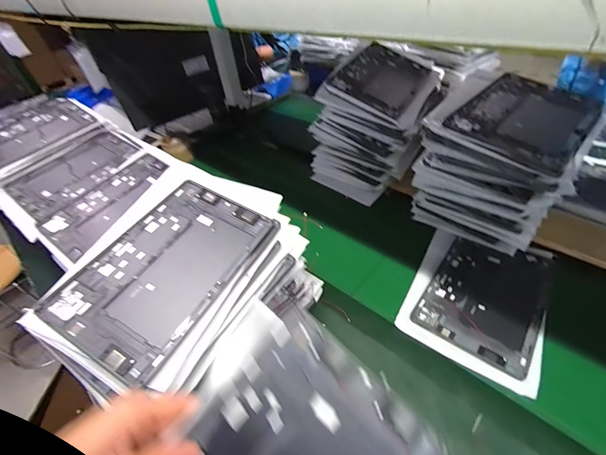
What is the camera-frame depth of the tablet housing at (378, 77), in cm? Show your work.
Edge pixels: (344, 63), (414, 100)
Real size across the view ≈ 18.1 cm
Apparent size = √((414 - 344)² + (100 - 63)²) = 79 px
Focal length ≈ 300 px
Depth = focal length · real size / apparent size = 300 · 18.1 / 79 = 68.7 cm
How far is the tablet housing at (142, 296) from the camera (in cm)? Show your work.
Edge pixels: (218, 193), (95, 358)
Real size across the view ≈ 26.9 cm
Apparent size = √((218 - 95)² + (358 - 193)²) = 206 px
Depth = focal length · real size / apparent size = 300 · 26.9 / 206 = 39.2 cm
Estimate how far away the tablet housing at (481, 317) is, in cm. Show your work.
Edge pixels: (437, 268), (541, 324)
Real size across the view ≈ 20.7 cm
Apparent size = √((541 - 437)² + (324 - 268)²) = 118 px
Depth = focal length · real size / apparent size = 300 · 20.7 / 118 = 52.6 cm
